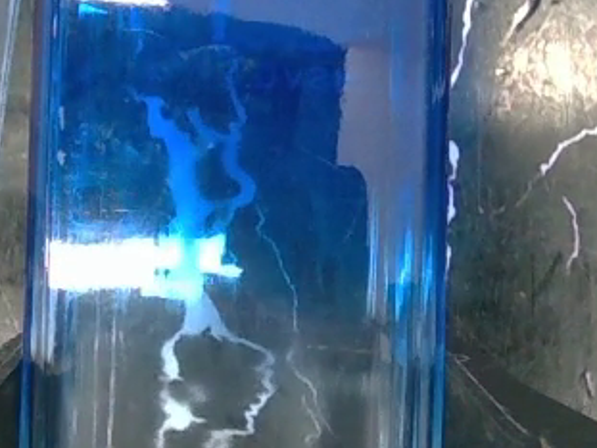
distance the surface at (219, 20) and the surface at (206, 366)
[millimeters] approximately 51 millimeters
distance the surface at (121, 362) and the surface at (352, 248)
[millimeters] approximately 37 millimeters
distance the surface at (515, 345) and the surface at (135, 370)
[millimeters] approximately 108 millimeters
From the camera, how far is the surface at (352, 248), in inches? approximately 4.8 inches
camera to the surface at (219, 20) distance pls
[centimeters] approximately 12.3 centimeters
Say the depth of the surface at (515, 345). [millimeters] approximately 197 millimeters
